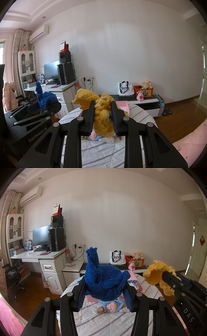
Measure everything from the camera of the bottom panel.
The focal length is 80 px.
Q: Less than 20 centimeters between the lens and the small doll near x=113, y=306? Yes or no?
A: No
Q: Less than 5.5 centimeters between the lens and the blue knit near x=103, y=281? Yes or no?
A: No
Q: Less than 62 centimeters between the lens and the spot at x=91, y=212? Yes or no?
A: No
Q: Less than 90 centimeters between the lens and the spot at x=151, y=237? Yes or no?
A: No
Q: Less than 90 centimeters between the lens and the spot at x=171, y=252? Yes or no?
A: No
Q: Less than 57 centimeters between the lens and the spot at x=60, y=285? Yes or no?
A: No
